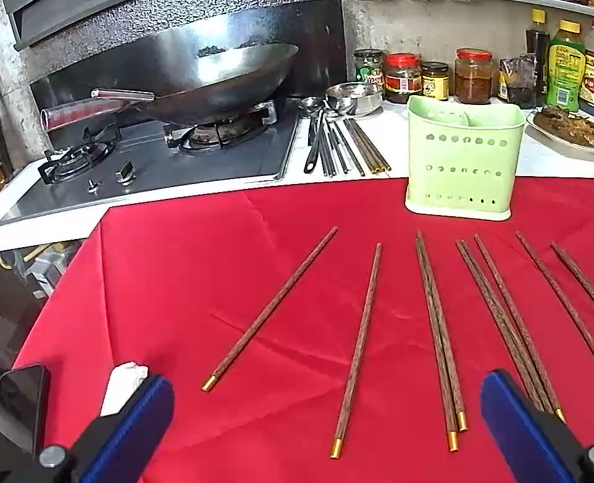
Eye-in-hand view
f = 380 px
From the camera's viewpoint, the farther of the surface at (452, 346) and the surface at (353, 312) is the surface at (353, 312).
The camera depth at the surface at (189, 460) is 26.4 centimetres.
From where the picture was taken, the surface at (199, 57) is about 86.6 centimetres away.
Of the surface at (360, 134) and the surface at (207, 430), the one in front from the camera's view is the surface at (207, 430).
